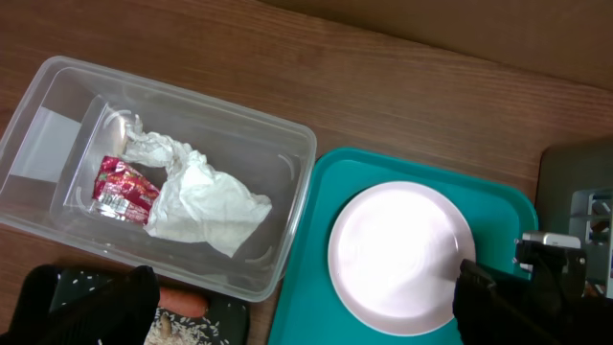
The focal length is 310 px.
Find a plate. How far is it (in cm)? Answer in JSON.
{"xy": [400, 244], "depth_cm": 40.5}
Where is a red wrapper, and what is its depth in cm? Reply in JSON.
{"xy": [126, 193], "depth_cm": 38.2}
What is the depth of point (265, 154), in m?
0.42
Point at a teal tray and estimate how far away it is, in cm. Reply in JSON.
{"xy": [313, 320], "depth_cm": 39.2}
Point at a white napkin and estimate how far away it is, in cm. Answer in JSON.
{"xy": [207, 210], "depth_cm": 37.6}
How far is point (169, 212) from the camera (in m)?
0.36
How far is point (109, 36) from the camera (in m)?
0.46
